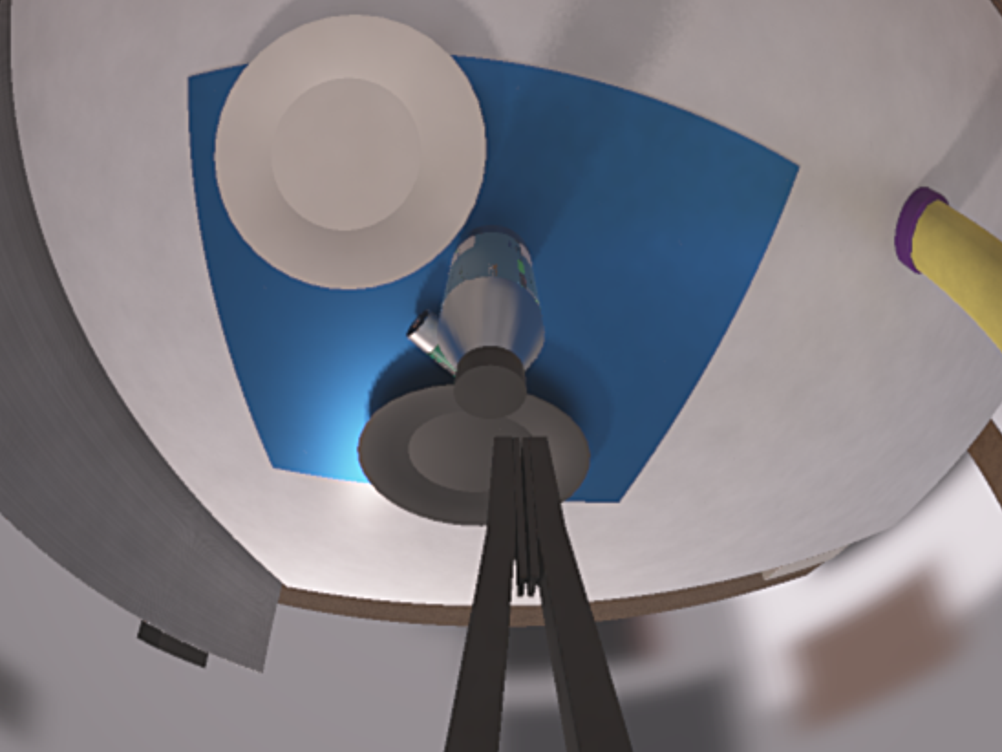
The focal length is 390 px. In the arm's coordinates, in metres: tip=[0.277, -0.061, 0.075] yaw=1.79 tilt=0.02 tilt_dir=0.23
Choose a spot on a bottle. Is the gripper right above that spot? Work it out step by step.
Bottle: at (490, 321)
Going straight down, the gripper lands at: (511, 328)
Offset right in the image ~ -0.010 m
Offset up in the image ~ 0.003 m
Image right, in the arm's axes = (cos(yaw), sin(yaw)) = (cos(1.79), sin(1.79)) = (-0.217, 0.976)
Image up, in the arm's axes = (-sin(yaw), cos(yaw)) = (-0.976, -0.217)
Move = offset right * image right + offset up * image up = -0.010 * (-0.217, 0.976) + 0.003 * (-0.976, -0.217) = (-0.001, -0.010) m
Goal = tip + move = (0.277, -0.061) + (-0.001, -0.010) = (0.276, -0.071) m
Distance to move = sqrt((-0.001)**2 + (-0.010)**2) = 0.010 m
Lined up (within 0.02 m)? 0.010 < 0.02, so yes
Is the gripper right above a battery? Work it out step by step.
Battery: at (426, 337)
Going straight down, the gripper lands at: (511, 328)
Offset right in the image ~ -0.056 m
Offset up in the image ~ -0.062 m
Image right, in the arm's axes = (cos(yaw), sin(yaw)) = (cos(1.79), sin(1.79)) = (-0.217, 0.976)
Image up, in the arm's axes = (-sin(yaw), cos(yaw)) = (-0.976, -0.217)
Move = offset right * image right + offset up * image up = -0.056 * (-0.217, 0.976) + (-0.062) * (-0.976, -0.217) = (0.073, -0.041) m
Goal = tip + move = (0.277, -0.061) + (0.073, -0.041) = (0.350, -0.102) m
Distance to move = sqrt(0.073**2 + (-0.041)**2) = 0.084 m
Lined up (within 0.02 m)? 0.084 >= 0.02, so no
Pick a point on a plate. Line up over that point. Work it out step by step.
Plate: at (350, 150)
Going straight down, the gripper lands at: (511, 328)
Offset right in the image ~ -0.098 m
Offset up in the image ~ 0.068 m
Image right, in the arm's axes = (cos(yaw), sin(yaw)) = (cos(1.79), sin(1.79)) = (-0.217, 0.976)
Image up, in the arm's axes = (-sin(yaw), cos(yaw)) = (-0.976, -0.217)
Move = offset right * image right + offset up * image up = -0.098 * (-0.217, 0.976) + 0.068 * (-0.976, -0.217) = (-0.045, -0.110) m
Goal = tip + move = (0.277, -0.061) + (-0.045, -0.110) = (0.232, -0.171) m
Distance to move = sqrt((-0.045)**2 + (-0.110)**2) = 0.119 m
Already lined up (within 0.02 m)? 0.119 >= 0.02, so no
